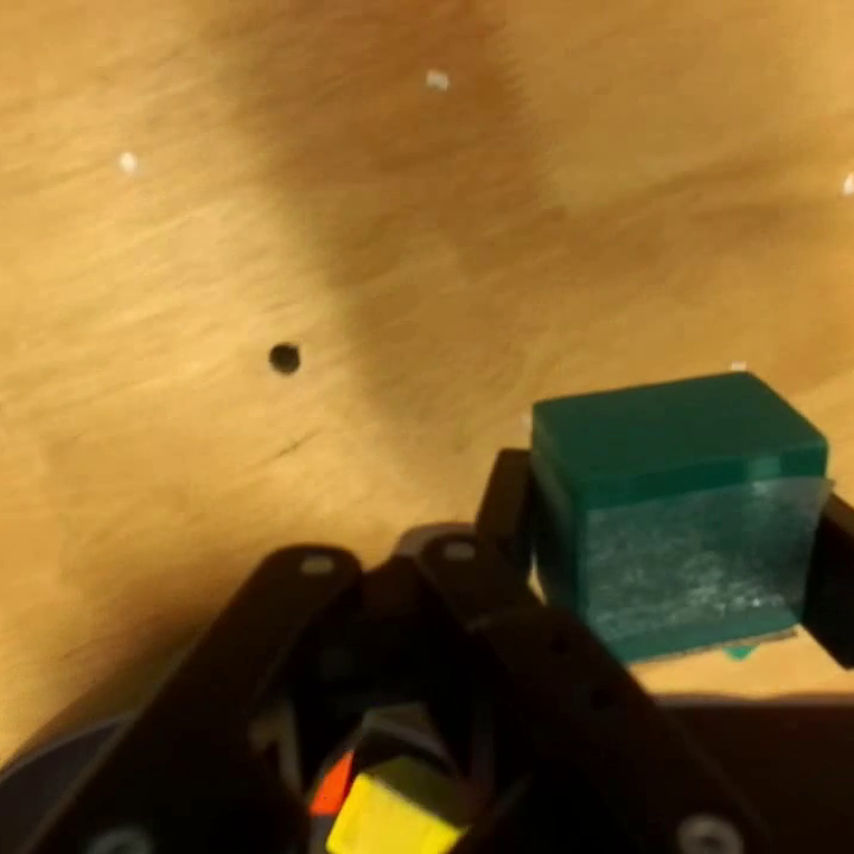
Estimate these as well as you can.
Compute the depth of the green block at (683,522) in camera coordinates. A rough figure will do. Approx. 5 in
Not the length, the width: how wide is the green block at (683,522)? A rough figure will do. Approx. 2 in
